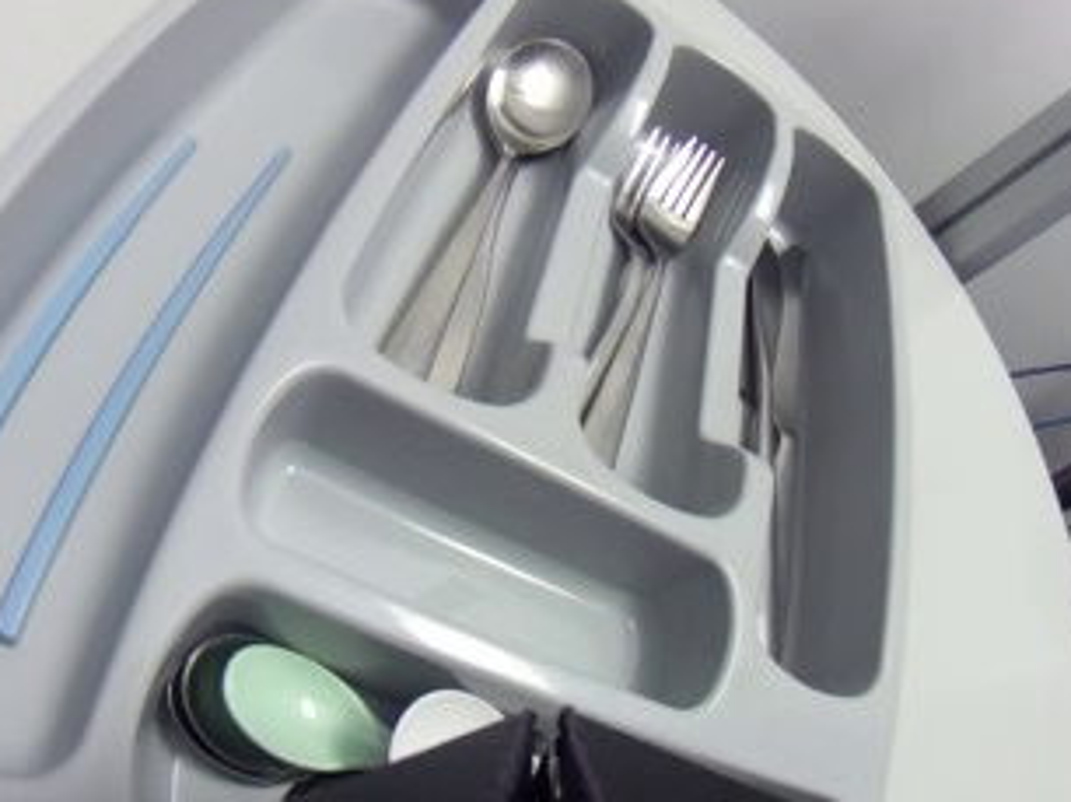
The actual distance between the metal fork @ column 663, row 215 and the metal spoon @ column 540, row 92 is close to seven centimetres.
